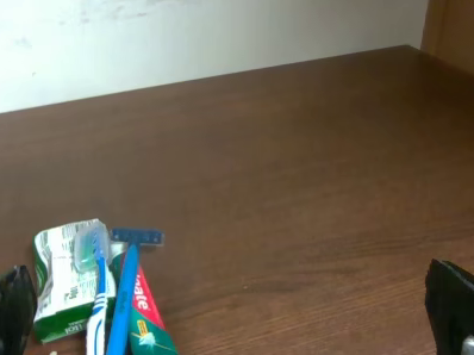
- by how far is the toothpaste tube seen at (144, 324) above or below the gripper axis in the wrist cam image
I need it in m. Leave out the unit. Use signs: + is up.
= -0.140
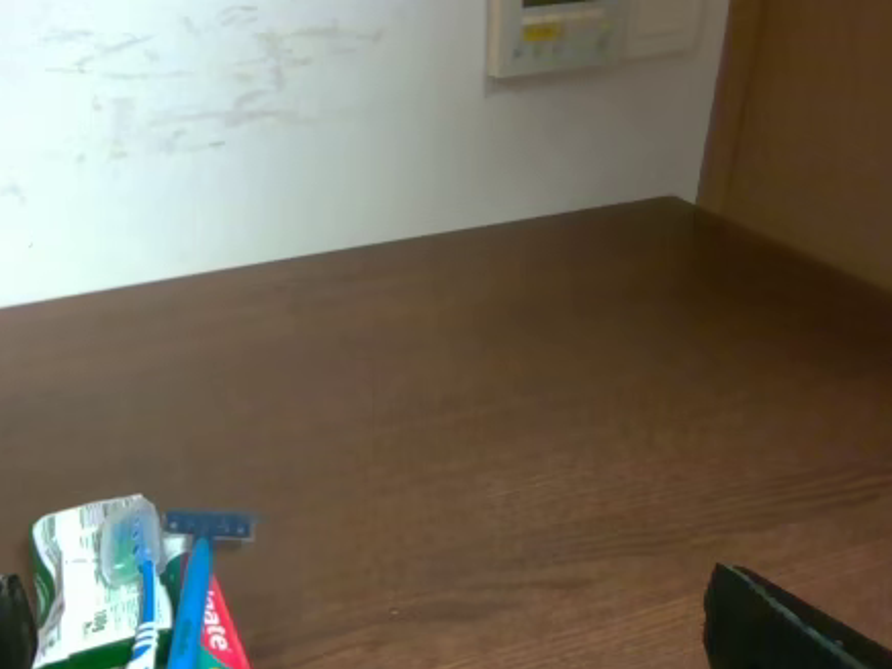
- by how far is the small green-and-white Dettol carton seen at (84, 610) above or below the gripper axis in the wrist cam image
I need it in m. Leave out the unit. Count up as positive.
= -0.129
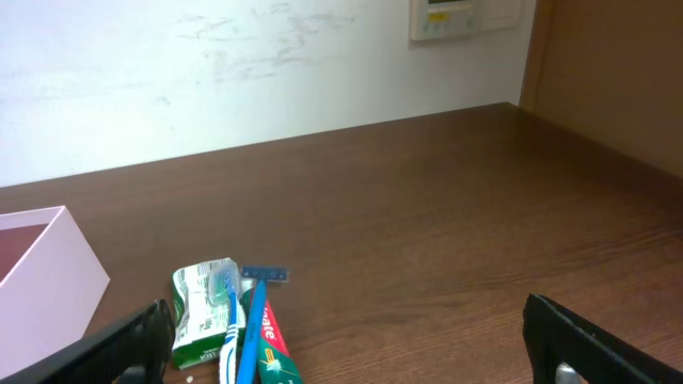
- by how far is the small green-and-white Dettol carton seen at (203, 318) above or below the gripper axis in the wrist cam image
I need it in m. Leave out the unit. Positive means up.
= -0.130
